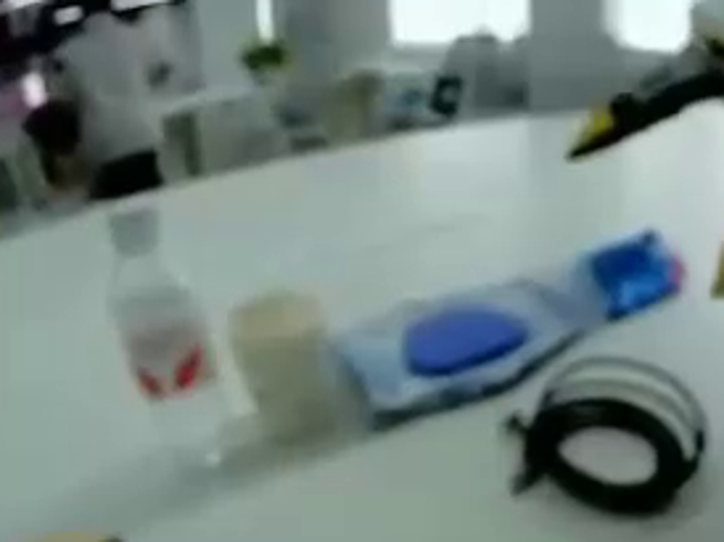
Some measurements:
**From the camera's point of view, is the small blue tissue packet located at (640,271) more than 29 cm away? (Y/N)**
Y.

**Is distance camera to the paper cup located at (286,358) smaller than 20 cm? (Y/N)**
N.

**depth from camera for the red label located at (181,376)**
About 32.5 cm.

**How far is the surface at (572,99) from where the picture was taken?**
About 175.8 cm.

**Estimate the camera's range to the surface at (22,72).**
About 264.8 cm.

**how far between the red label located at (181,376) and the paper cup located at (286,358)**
About 6.8 cm.

